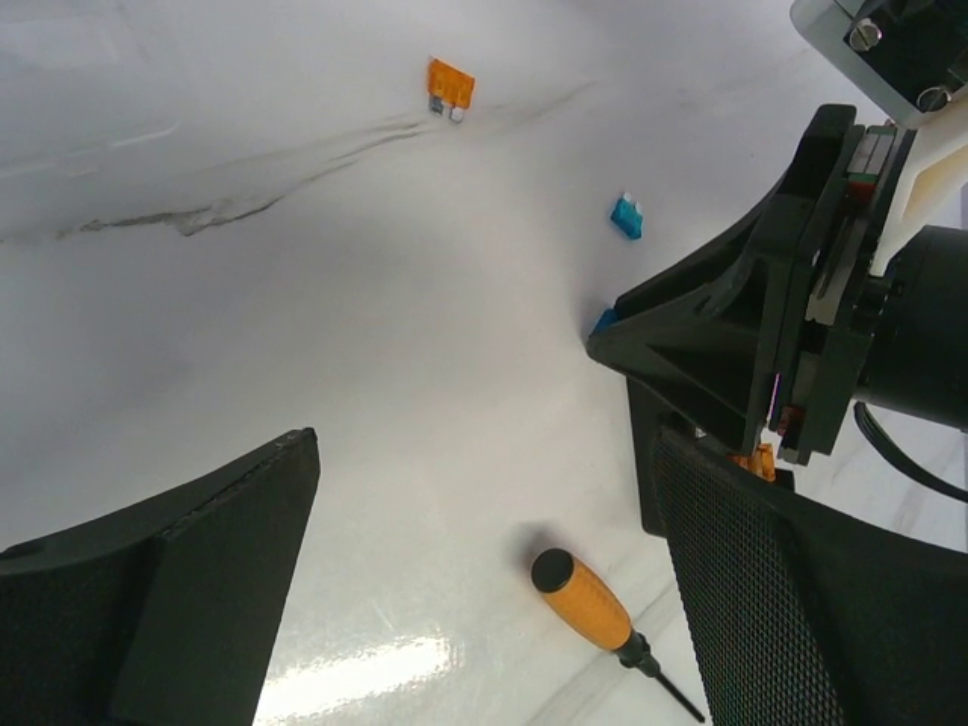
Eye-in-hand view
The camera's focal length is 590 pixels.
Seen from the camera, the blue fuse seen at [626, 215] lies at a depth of 11.1 in.
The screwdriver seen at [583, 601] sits 4.7 in from the gripper's fingertips.
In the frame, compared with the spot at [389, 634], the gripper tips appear higher.
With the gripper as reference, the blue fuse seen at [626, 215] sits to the right.
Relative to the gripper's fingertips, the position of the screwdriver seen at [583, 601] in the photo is lower.
